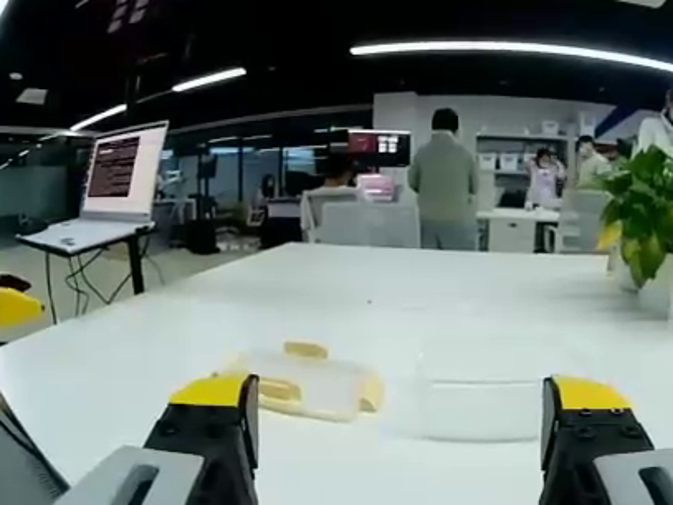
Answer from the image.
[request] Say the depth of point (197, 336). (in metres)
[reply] Somewhere near 0.520 metres.
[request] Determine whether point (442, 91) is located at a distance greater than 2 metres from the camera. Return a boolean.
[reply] true
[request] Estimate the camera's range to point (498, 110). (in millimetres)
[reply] Roughly 4780 millimetres.
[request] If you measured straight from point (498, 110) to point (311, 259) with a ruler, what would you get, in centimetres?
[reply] That's roughly 502.8 centimetres.
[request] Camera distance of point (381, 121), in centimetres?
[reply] Roughly 533.7 centimetres.
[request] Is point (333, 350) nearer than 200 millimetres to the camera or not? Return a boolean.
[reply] false
